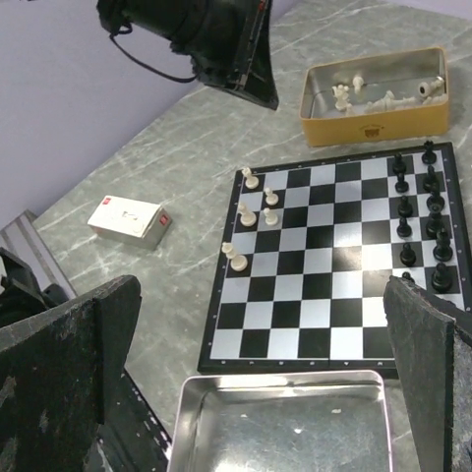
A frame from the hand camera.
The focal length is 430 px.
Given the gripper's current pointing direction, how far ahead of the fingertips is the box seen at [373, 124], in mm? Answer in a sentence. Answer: Ignoring sideways offset, the box seen at [373, 124] is ahead of the fingertips along the tool axis by 376mm.
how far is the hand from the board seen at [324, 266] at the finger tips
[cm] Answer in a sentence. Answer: The board seen at [324, 266] sits 32.8cm from the gripper's fingertips.
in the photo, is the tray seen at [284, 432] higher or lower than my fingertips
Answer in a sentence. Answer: The tray seen at [284, 432] is lower in the photo.
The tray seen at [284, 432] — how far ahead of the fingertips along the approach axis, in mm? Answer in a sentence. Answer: The axial distance from the jaws to the tray seen at [284, 432] is 34mm.
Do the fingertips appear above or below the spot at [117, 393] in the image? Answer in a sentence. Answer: In the image, the fingertips are above the spot at [117, 393].
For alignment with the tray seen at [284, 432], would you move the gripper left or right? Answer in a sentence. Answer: For alignment with the tray seen at [284, 432], the direction of travel is right.
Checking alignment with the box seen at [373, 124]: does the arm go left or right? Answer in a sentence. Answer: In the photo, the box seen at [373, 124] is found to the right of the gripper.
